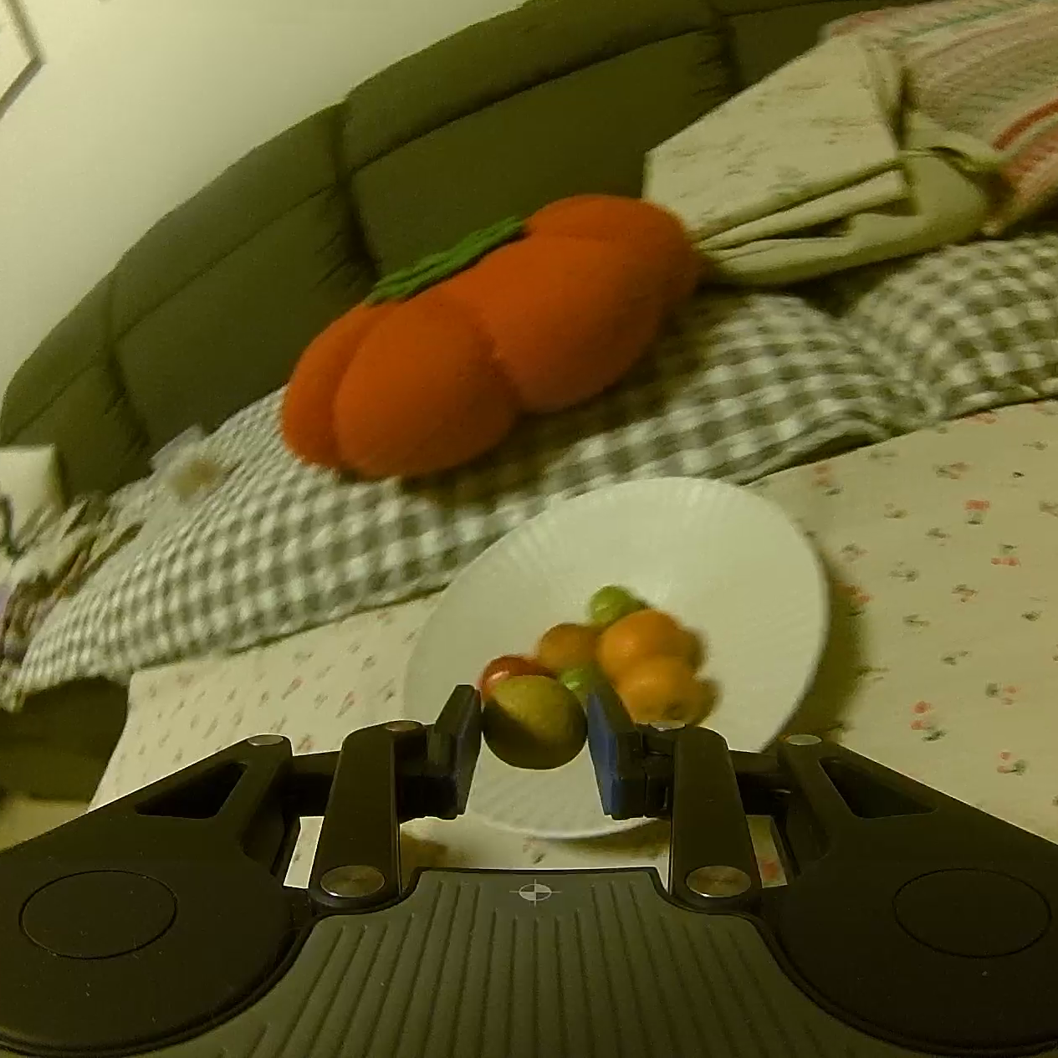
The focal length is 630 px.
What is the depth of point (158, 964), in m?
0.04
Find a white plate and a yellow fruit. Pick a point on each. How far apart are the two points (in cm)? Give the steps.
White plate: pixel (710, 554), depth ≈ 31.5 cm
Yellow fruit: pixel (645, 633), depth ≈ 27.5 cm
Difference in the image plane ≈ 5.4 cm
Depth difference = 31.5 − 27.5 = 4.0 cm
Total distance = √(difference in the image plane² + depth difference²) = √(5.4² + 4.0²) = 6.7 cm
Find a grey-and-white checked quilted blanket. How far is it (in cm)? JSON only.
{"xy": [761, 384], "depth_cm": 37.6}
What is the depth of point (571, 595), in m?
0.35
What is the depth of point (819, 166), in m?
0.40
